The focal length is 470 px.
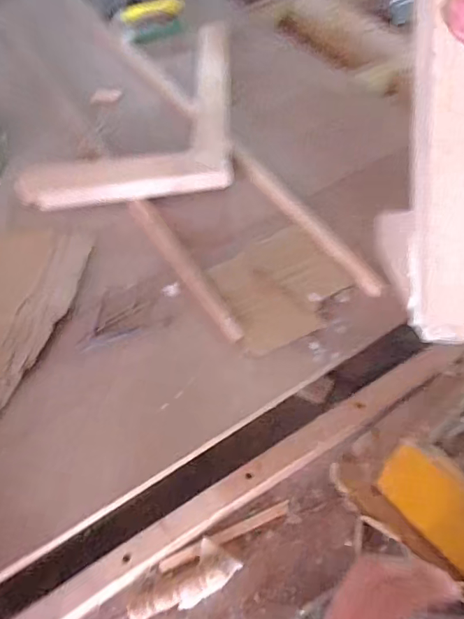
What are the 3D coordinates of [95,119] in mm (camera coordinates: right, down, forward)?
(-240, -334, 825)

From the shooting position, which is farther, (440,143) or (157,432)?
(157,432)

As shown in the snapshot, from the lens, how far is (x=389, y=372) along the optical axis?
0.616m

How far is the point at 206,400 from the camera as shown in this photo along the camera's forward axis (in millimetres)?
508

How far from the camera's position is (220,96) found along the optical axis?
796 millimetres

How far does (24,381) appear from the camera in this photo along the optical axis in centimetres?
53.2

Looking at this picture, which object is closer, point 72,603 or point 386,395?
point 72,603

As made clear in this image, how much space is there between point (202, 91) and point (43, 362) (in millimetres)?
522

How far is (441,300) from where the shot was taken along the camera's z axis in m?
0.199

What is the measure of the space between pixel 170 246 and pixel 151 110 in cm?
32.7

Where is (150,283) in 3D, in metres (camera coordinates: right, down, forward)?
(-0.105, -0.033, 0.605)

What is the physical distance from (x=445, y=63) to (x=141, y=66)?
89.1 centimetres

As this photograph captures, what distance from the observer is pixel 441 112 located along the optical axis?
17.8cm

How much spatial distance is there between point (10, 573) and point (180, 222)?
17.97 inches

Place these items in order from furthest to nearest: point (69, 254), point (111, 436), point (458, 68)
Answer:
point (69, 254) → point (111, 436) → point (458, 68)

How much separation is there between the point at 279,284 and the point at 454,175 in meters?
0.422

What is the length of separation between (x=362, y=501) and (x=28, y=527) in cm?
36.9

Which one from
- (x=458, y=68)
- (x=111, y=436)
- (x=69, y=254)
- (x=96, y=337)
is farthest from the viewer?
(x=69, y=254)

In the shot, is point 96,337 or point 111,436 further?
point 96,337

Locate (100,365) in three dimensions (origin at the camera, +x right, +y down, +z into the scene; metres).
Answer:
(-0.149, 0.064, 0.535)

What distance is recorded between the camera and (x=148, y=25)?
1010mm

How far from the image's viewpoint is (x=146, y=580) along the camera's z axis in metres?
0.536

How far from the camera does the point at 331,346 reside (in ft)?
1.801
